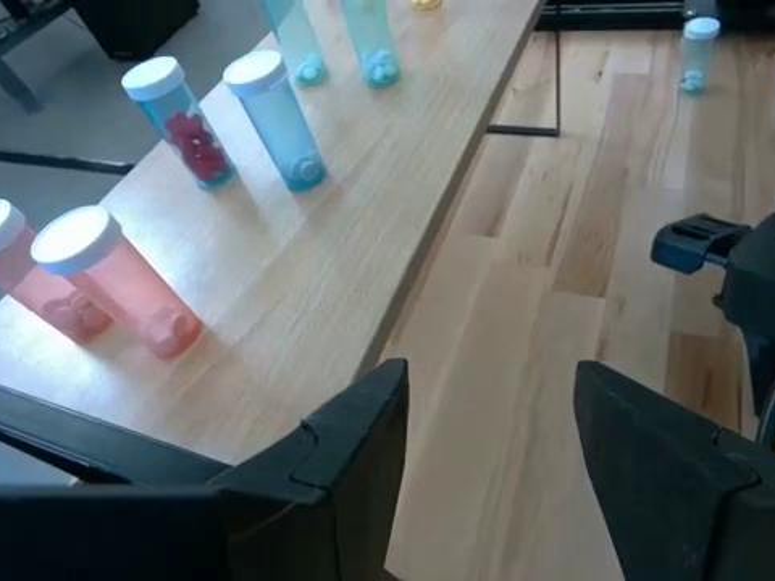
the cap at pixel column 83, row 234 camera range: 0.170 m.
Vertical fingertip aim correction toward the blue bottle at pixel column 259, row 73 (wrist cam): Up.
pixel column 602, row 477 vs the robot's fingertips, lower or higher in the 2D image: Lower.
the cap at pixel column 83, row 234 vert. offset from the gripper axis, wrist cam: Up: 0.016 m.
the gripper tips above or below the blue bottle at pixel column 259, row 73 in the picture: Below.
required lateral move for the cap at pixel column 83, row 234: Left.
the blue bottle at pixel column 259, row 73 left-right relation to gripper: Left.
